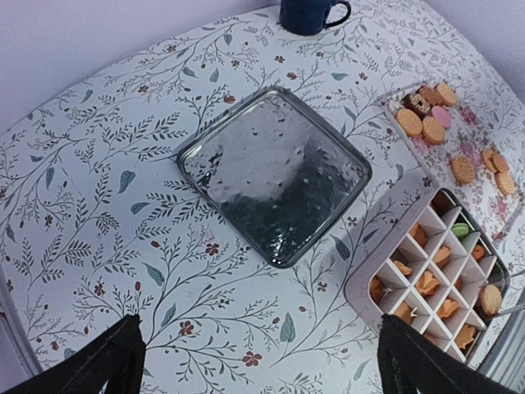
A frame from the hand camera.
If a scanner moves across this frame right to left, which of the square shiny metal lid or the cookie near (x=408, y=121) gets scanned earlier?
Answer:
the cookie
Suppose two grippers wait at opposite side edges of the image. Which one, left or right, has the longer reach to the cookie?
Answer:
left
